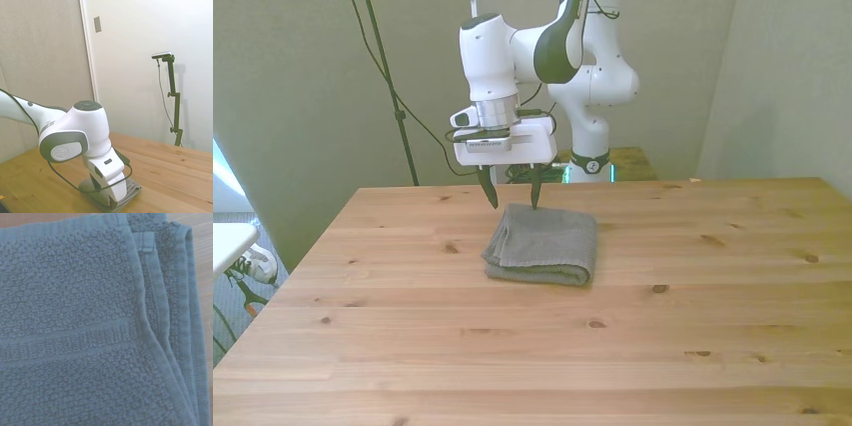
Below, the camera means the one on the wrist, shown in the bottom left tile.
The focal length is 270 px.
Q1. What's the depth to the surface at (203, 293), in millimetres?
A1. 201 millimetres.

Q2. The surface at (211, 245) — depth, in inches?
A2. 8.1 inches.

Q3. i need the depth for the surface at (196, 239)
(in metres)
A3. 0.208 metres.

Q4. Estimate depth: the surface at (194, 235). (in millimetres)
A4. 209 millimetres.

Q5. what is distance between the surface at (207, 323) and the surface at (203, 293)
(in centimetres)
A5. 2.2 centimetres.

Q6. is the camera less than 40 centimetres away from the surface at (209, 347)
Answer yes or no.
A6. Yes.

